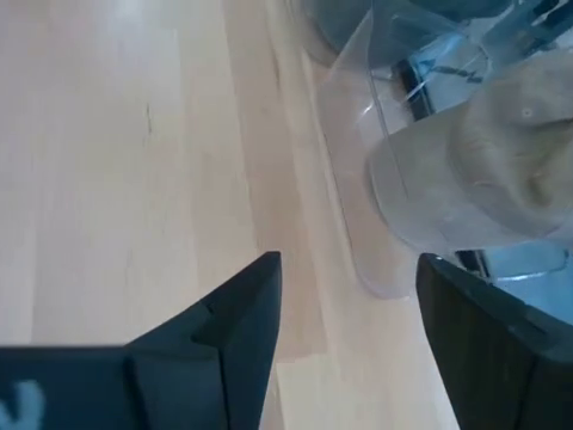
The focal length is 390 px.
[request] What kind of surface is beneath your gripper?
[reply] It is a smooth, light-coloured wooden surface with visible grain.
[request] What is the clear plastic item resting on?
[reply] A light wooden surface
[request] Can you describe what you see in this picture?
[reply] Two dark gripper fingers reach over a pale wooden surface, with clear plastic, a rounded greyish-white object and some blue areas at the upper right.
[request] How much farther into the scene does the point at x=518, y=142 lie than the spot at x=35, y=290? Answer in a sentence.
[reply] With the spot at x=35, y=290 set to zero depth, the point at x=518, y=142 sits at 0.090 m.
